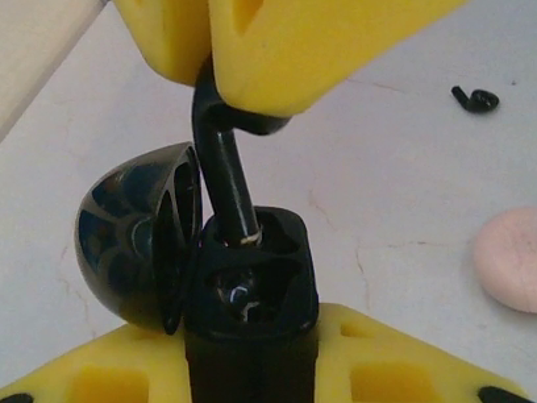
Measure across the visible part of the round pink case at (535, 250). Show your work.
True span ≈ 4.7 cm
Edge pixels: (535, 207), (535, 314)
Apparent span = 314 - 207 = 107 px
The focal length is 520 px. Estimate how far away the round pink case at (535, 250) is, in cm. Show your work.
Depth = focal length · true span / apparent span = 520 · 4.7 / 107 = 22.8 cm
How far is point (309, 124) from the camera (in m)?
0.377
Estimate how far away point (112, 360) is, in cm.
6.7
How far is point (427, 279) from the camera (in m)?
0.255
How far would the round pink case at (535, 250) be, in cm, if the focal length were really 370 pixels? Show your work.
Depth = focal length · true span / apparent span = 370 · 4.7 / 107 = 16.3 cm
